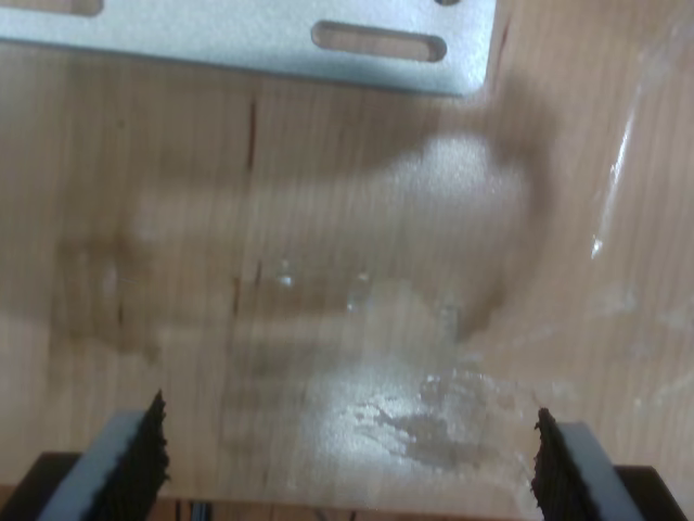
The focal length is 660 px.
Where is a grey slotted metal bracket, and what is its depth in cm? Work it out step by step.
Pixel: (326, 45)
Opposite edges: (80, 47), (489, 47)
Size in pixels = 489 - 80 = 409 px
True size ≈ 9.8 cm
Depth = focal length · true size / size in pixels = 660 · 9.8 / 409 = 15.8 cm
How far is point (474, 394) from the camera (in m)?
0.191
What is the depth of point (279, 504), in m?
0.193
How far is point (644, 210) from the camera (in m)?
0.184
